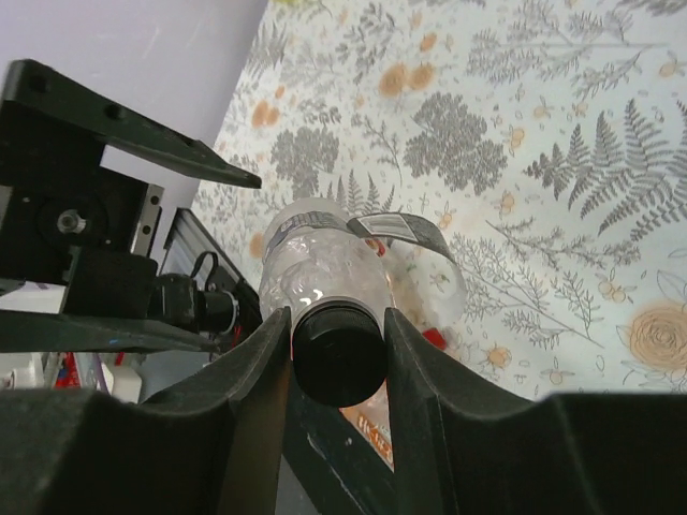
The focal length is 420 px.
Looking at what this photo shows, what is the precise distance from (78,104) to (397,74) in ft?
1.183

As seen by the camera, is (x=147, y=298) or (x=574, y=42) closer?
(x=147, y=298)

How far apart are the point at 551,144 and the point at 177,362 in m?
0.703

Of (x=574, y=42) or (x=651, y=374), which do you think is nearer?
(x=651, y=374)

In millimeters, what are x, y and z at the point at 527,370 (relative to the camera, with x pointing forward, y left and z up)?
(336, -147, -87)

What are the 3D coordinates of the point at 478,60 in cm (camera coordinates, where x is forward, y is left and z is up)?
(40.6, -13.0, 19.5)

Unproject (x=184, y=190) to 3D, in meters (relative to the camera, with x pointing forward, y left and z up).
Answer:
(0.834, 0.317, 0.142)

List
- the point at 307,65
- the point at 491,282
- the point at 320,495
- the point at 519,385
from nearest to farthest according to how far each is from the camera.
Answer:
the point at 519,385 < the point at 491,282 < the point at 320,495 < the point at 307,65

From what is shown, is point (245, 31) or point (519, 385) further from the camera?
point (245, 31)

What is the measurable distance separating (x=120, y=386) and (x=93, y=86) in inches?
22.06

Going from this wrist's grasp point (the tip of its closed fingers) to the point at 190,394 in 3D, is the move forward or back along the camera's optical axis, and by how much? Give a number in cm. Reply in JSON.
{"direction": "back", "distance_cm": 7.7}

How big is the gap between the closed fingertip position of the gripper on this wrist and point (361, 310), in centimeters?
1.1

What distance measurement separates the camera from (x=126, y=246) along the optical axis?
0.262 meters

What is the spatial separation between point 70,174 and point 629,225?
0.360 meters

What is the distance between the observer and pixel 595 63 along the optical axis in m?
0.330

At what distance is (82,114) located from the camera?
0.678 feet

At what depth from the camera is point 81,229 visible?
0.238 metres

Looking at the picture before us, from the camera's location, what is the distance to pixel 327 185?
539mm

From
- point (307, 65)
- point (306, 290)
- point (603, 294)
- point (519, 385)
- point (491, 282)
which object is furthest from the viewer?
point (307, 65)

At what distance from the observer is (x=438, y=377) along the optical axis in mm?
85

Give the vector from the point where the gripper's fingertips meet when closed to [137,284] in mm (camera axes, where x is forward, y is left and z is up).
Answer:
(108, 125, 5)

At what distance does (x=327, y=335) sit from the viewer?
0.416 ft

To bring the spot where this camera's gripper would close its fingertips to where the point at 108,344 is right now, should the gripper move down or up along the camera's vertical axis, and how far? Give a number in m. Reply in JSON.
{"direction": "down", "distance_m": 0.023}

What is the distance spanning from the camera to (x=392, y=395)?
118mm

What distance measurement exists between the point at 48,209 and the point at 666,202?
0.384m

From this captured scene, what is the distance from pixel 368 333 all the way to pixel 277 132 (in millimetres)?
566

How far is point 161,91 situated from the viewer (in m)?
0.722
